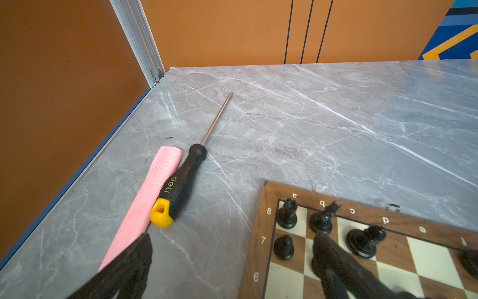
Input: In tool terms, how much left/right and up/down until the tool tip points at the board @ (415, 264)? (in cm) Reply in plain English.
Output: 13.8 centimetres right and 4.2 centimetres down to line up with the board.
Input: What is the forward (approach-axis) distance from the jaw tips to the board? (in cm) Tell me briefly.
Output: Still 1.2 centimetres.
